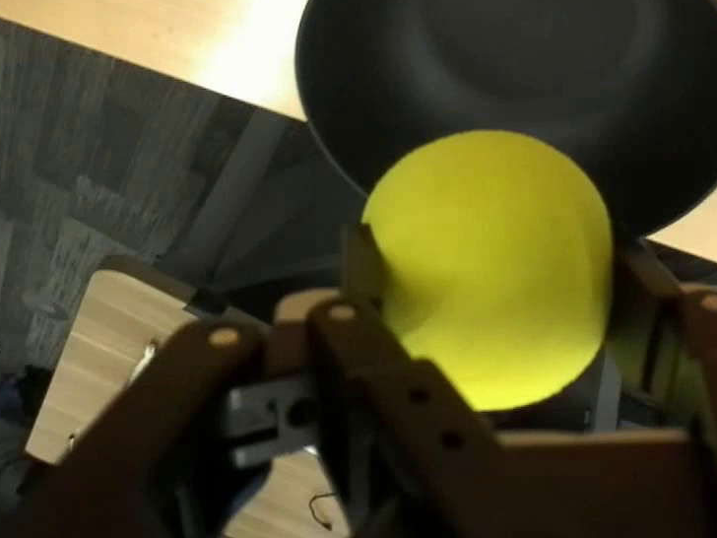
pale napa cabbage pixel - Pale napa cabbage not found
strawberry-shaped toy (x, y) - Not visible
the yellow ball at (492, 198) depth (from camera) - 6.0 inches
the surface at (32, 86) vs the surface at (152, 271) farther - The surface at (32, 86)
